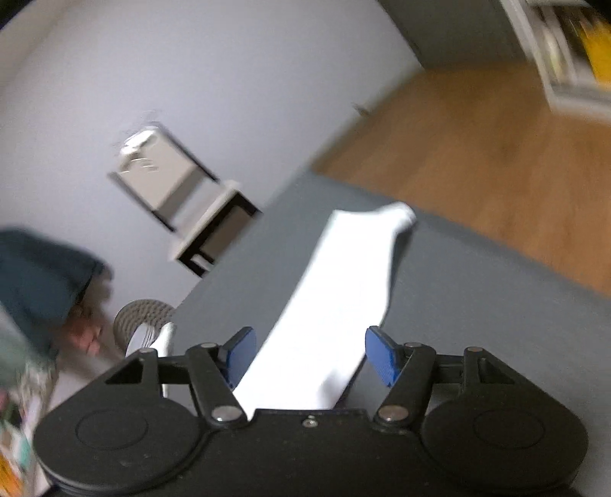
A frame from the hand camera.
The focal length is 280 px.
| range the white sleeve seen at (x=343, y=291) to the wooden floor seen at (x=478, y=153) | 1190 mm |
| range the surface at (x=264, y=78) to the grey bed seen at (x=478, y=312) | 1789 mm |
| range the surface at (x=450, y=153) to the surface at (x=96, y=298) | 2147 mm |
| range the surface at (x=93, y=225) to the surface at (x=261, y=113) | 1203 mm |
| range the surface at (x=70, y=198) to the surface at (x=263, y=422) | 1807 mm |
